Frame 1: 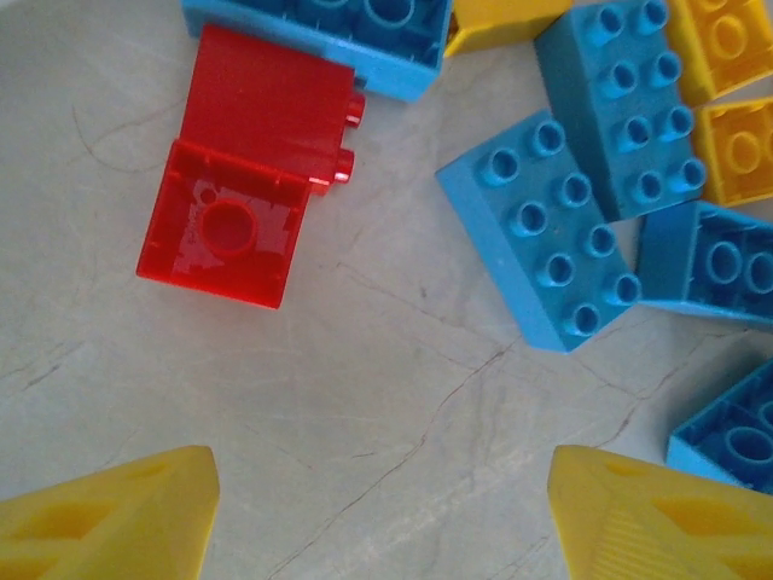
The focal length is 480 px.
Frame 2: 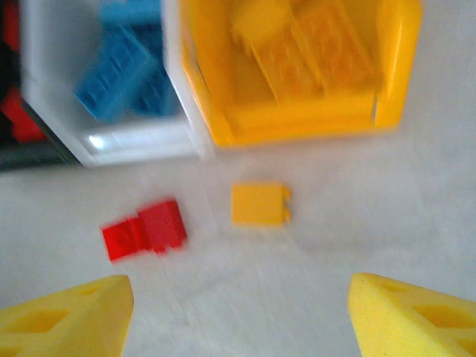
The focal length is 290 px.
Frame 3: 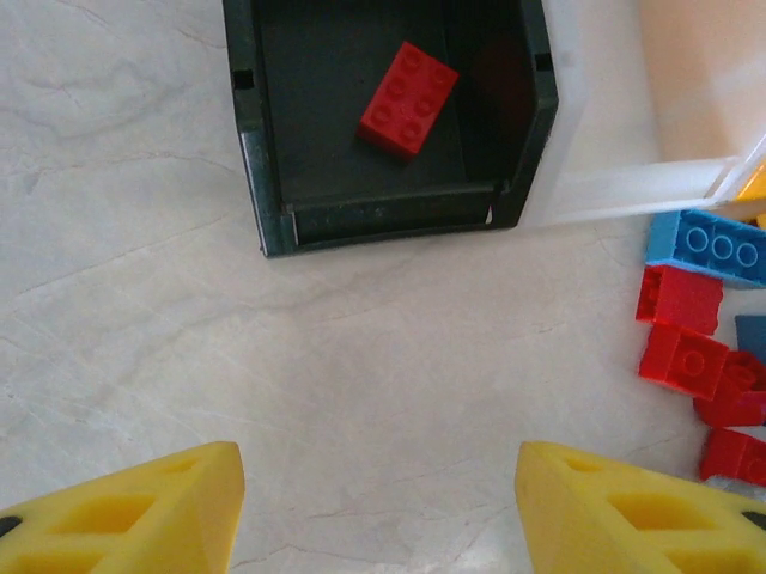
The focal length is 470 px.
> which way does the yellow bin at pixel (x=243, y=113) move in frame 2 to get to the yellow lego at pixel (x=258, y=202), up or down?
down
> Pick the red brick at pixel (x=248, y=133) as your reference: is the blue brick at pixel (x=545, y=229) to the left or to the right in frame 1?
right
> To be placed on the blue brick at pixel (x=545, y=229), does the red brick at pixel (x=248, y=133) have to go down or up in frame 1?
down
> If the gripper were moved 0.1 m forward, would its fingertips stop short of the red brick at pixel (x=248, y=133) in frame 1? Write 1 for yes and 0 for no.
0
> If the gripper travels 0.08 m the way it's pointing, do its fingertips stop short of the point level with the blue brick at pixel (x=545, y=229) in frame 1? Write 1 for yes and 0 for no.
0
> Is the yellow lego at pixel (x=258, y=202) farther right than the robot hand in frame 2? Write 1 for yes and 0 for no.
1
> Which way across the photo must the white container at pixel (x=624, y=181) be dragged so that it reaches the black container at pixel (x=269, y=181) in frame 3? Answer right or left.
left
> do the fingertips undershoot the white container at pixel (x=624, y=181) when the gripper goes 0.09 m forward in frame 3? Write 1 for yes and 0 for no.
1
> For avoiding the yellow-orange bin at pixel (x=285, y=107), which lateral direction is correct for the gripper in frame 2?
left
